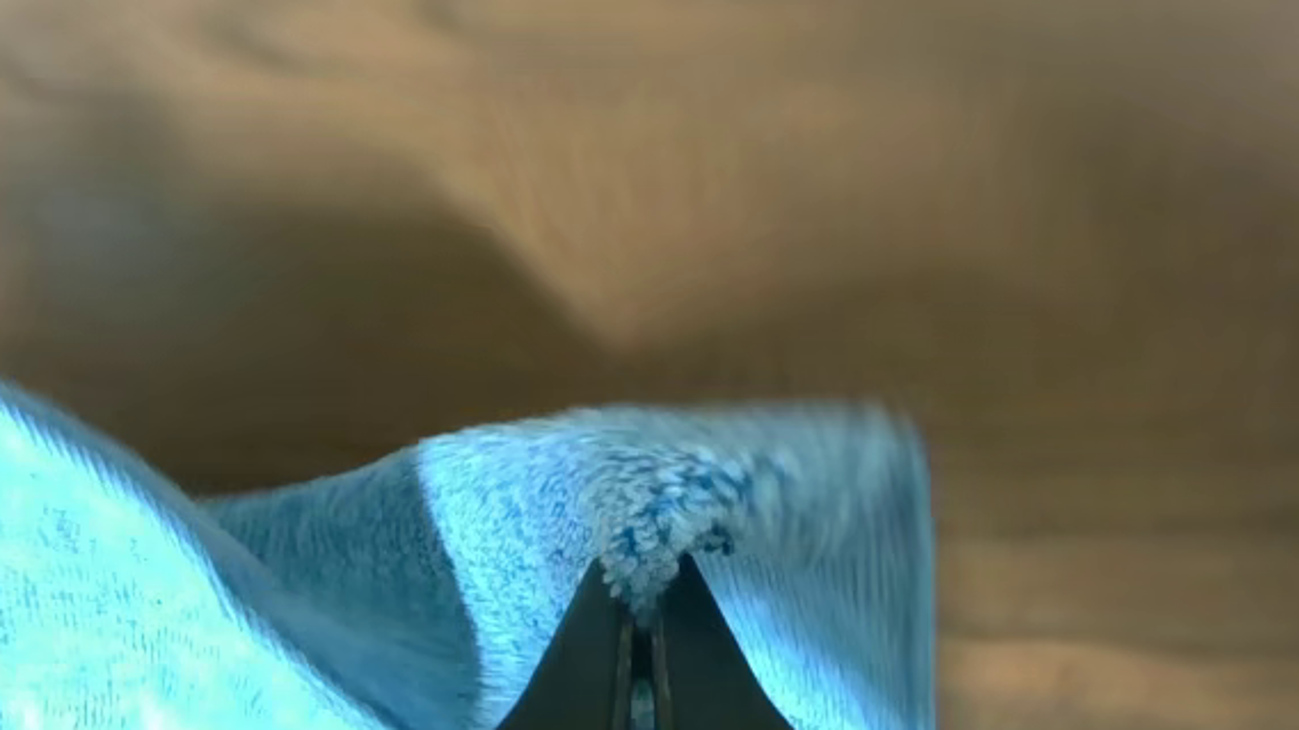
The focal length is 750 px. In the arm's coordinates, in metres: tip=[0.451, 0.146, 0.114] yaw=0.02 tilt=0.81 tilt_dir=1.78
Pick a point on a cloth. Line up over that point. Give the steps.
Cloth: pixel (72, 619)
Going straight down, the gripper lands at: (714, 618)
Gap right in the image ~ -0.163 m
Gap up in the image ~ -0.003 m
Image right, in the arm's axes = (cos(yaw), sin(yaw)) = (cos(0.02), sin(0.02)) = (1.000, 0.020)
Image up, in the arm's axes = (-sin(yaw), cos(yaw)) = (-0.020, 1.000)
Move = gap right * image right + gap up * image up = -0.163 * (1.000, 0.020) + (-0.003) * (-0.020, 1.000) = (-0.163, -0.006) m
Goal = tip + move = (0.451, 0.146) + (-0.163, -0.006) = (0.288, 0.140) m
Length of the move = sqrt((-0.163)**2 + (-0.006)**2) = 0.163 m
Lined up before moving (within 0.02 m)? 0.163 >= 0.02, so no
